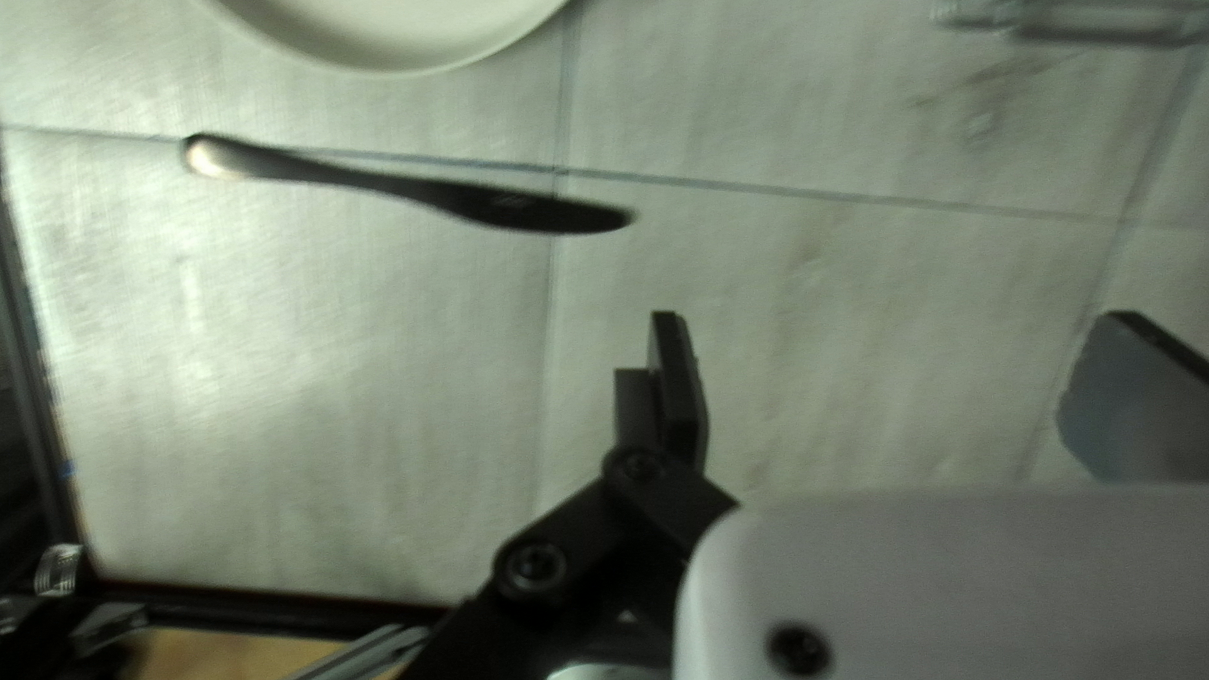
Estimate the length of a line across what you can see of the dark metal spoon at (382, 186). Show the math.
True size ≈ 23.7 cm
Opposite edges: (183, 150), (616, 229)
Size in pixels = √((616 - 183)² + (229 - 150)²) = 440 px
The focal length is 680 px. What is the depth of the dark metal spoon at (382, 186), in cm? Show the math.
Distance from the camera = focal length · true size / size in pixels = 680 · 23.7 / 440 = 36.6 cm
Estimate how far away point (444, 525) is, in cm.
45.6
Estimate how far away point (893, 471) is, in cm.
43.0
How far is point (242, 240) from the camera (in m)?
0.384
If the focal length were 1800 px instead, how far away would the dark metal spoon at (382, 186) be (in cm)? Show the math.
Distance from the camera = focal length · true size / size in pixels = 1800 · 23.7 / 440 = 97.0 cm
